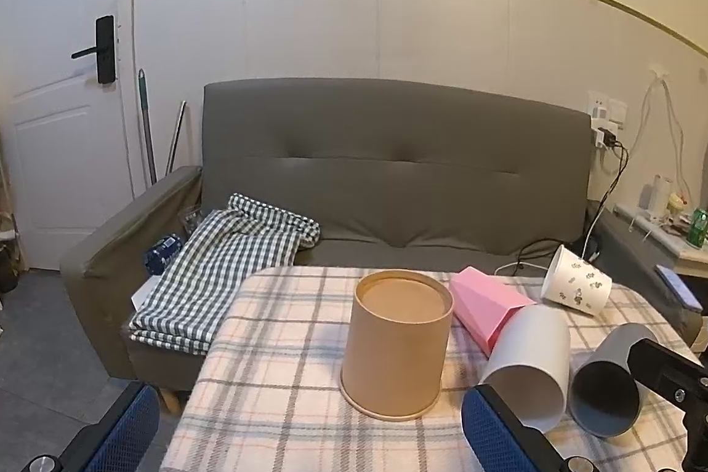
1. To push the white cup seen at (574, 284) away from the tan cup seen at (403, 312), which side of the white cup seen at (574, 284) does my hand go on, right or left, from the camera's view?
left
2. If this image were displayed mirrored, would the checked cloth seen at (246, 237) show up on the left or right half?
right
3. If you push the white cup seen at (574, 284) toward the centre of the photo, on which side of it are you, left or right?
right
